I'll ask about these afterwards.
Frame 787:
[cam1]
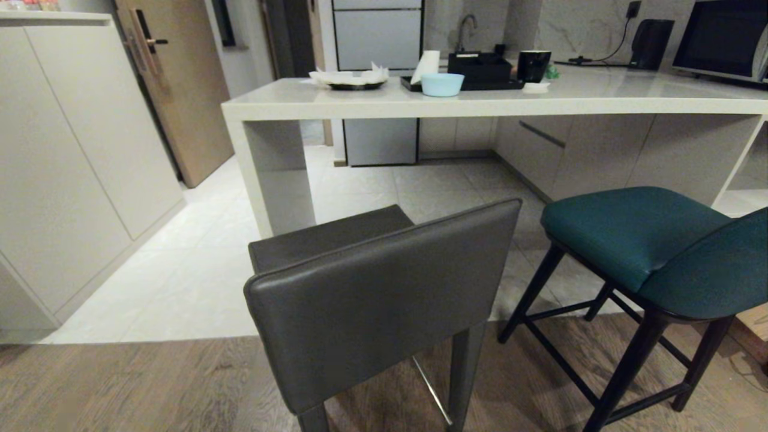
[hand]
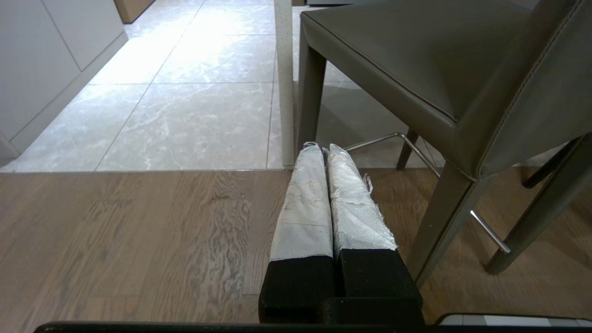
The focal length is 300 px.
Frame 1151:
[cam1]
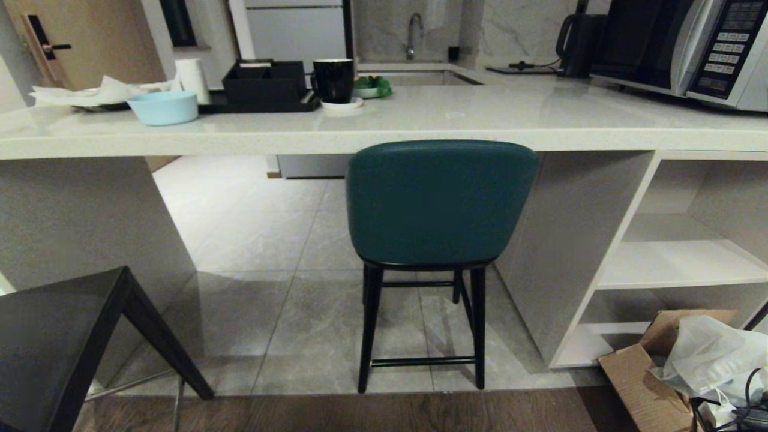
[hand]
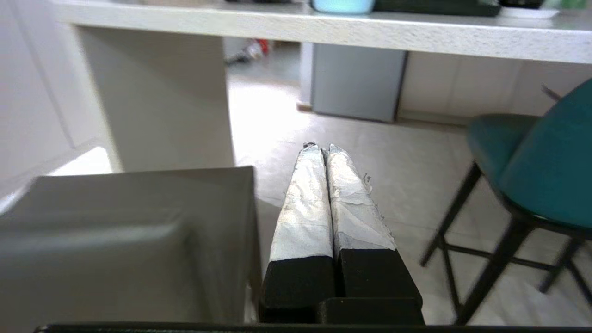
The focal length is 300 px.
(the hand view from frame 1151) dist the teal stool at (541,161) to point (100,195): 29.5 inches
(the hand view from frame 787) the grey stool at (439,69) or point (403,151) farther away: point (403,151)
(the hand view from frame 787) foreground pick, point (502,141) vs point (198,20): point (502,141)
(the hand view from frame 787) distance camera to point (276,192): 38.7 inches
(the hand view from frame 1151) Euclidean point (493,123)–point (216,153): 36.4 inches
